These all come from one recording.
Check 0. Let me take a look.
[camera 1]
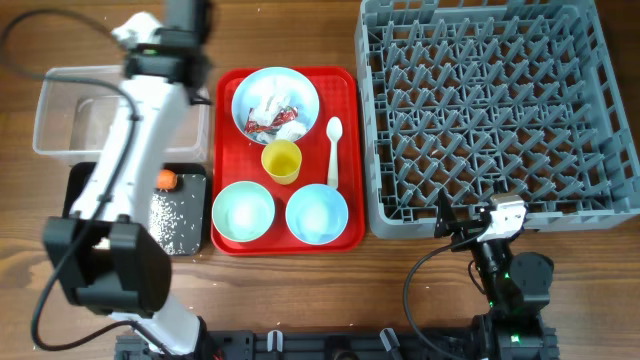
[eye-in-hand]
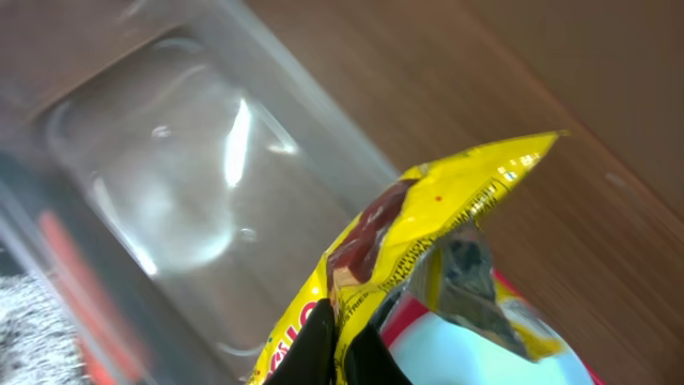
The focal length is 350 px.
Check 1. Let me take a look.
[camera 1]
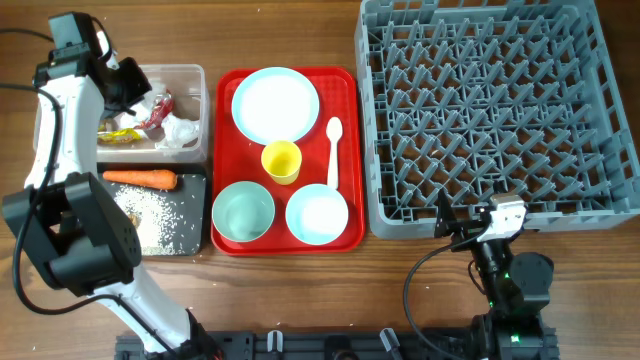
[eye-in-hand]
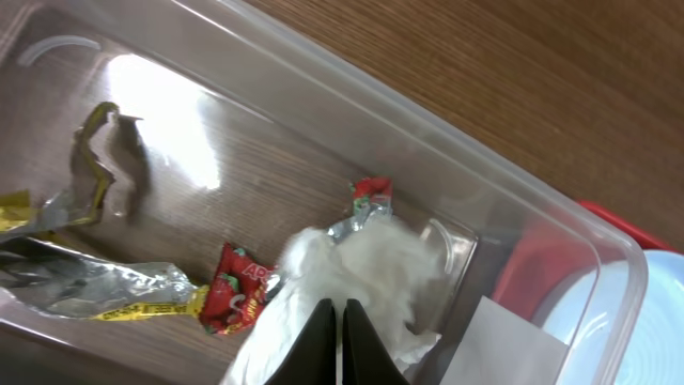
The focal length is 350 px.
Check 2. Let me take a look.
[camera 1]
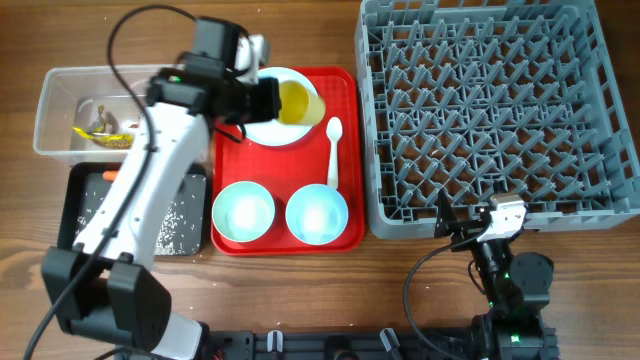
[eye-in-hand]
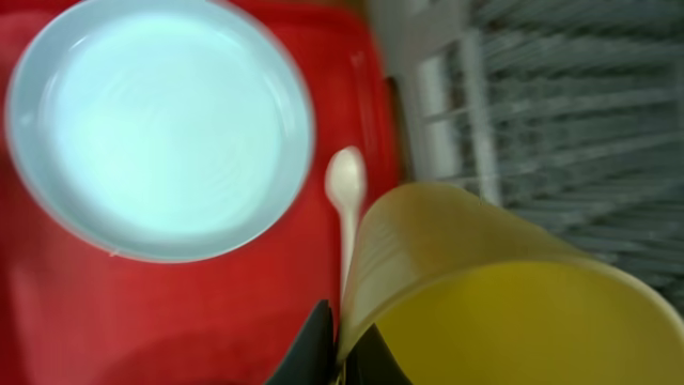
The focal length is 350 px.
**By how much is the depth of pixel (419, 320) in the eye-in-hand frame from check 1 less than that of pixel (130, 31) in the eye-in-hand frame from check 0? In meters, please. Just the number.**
0.09

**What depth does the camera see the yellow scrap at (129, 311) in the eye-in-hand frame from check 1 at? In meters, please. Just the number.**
0.15

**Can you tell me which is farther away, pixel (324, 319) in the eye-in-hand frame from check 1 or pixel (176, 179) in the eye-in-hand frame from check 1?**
pixel (176, 179) in the eye-in-hand frame from check 1

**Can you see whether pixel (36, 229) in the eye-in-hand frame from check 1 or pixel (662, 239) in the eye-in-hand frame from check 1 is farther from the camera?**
pixel (662, 239) in the eye-in-hand frame from check 1

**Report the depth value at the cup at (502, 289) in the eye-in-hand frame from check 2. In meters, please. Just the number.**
0.12

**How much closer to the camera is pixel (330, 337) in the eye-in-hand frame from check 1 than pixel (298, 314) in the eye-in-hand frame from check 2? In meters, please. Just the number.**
0.22

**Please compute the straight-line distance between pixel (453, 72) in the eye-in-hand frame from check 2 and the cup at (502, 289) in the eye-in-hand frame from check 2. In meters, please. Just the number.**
0.20

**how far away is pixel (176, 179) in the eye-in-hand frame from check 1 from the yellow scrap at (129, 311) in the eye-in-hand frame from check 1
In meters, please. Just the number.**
0.07

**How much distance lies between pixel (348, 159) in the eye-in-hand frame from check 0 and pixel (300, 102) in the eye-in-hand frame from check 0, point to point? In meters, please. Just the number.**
0.07

